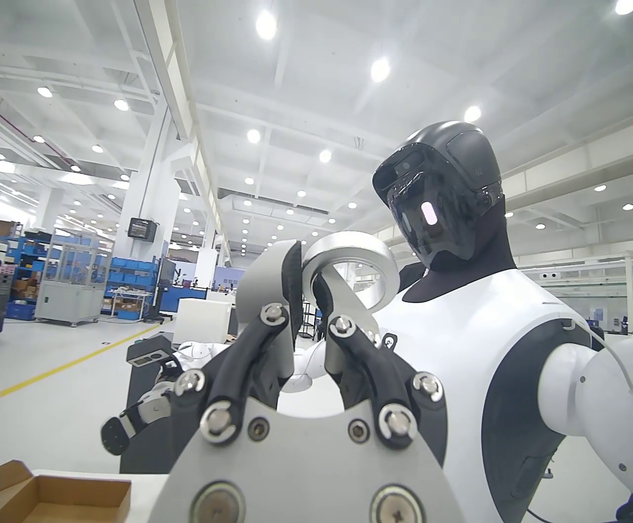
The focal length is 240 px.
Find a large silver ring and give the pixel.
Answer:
(350, 270)

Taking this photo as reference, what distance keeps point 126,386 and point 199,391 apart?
350.3 cm

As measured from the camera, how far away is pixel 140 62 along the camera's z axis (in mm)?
4021

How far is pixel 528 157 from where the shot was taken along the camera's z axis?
203.67 inches

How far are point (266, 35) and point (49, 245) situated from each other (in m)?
5.721

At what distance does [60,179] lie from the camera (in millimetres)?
5959

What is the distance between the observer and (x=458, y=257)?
1.228ft

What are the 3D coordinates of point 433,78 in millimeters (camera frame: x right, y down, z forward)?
(2225, -3310, 3984)

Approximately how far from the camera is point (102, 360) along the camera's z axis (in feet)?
10.301

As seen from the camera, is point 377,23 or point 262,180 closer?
point 377,23

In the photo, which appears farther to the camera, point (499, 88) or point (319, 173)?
point (319, 173)

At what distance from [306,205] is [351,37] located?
4904 mm

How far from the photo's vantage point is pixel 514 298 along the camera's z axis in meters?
0.285

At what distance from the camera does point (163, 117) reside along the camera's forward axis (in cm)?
510.0

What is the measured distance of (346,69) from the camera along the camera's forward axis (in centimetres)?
403.6

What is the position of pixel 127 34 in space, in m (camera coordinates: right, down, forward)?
(-3.029, -3.837, 3.525)

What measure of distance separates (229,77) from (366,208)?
5176mm

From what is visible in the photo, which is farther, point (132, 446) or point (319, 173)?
point (319, 173)
